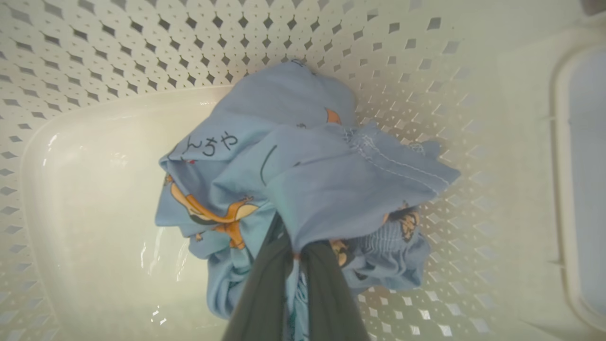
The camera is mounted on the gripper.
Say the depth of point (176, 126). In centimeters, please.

~16.7 cm

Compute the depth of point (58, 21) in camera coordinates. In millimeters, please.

~87 mm

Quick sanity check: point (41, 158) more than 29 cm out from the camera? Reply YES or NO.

NO

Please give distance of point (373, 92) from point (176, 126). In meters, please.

~0.138 m

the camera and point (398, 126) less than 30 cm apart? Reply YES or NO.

YES

